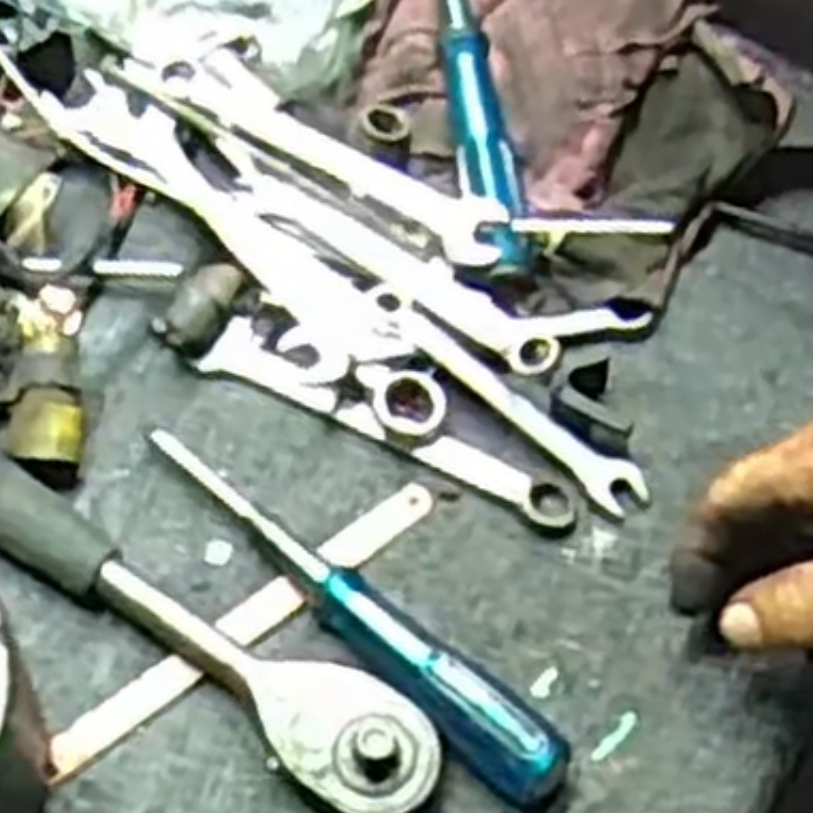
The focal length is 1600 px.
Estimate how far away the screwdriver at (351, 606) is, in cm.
57.2
